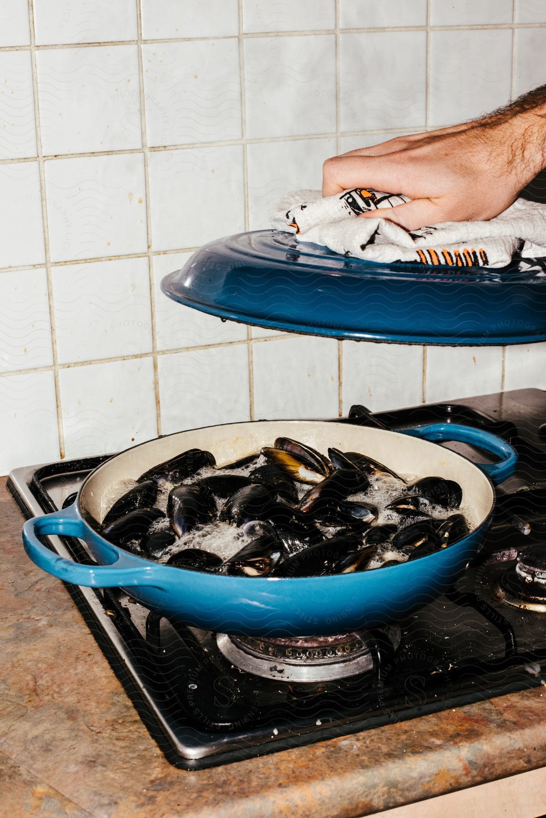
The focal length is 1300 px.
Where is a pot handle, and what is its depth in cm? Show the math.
Location: (73, 568)
Edges: (23, 527), (162, 588)
Size in the image = √((162 - 23)² + (588 - 527)²) = 152 px
Actual size ≈ 10.0 cm
Distance from the camera = focal length · actual size / size in the image = 1300 · 10.0 / 152 = 85.5 cm
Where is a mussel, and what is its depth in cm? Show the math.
Location: (319, 559)
Edges: (274, 573), (358, 546)
Size in the image = √((358 - 274)² + (573 - 546)²) = 88 px
Actual size ≈ 6.0 cm
Distance from the camera = focal length · actual size / size in the image = 1300 · 6.0 / 88 = 88.6 cm
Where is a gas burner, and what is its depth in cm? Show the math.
Location: (308, 654)
Edges: (226, 657), (398, 645)
Size in the image = √((398 - 226)² + (657 - 645)²) = 172 px
Actual size ≈ 11.9 cm
Distance from the camera = focal length · actual size / size in the image = 1300 · 11.9 / 172 = 89.9 cm
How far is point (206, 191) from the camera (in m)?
1.256
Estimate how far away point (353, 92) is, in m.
1.290
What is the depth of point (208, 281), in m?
0.910
